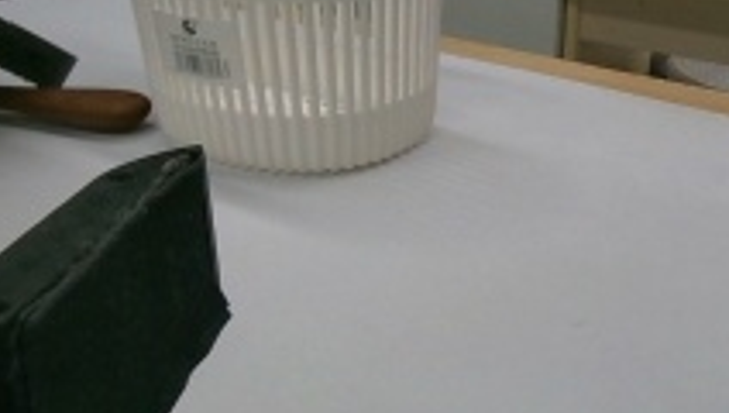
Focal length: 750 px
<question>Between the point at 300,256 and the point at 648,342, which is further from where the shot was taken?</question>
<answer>The point at 300,256</answer>
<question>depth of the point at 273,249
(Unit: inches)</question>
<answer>11.7 in</answer>
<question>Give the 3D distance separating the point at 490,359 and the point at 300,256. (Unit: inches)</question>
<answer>3.5 in</answer>
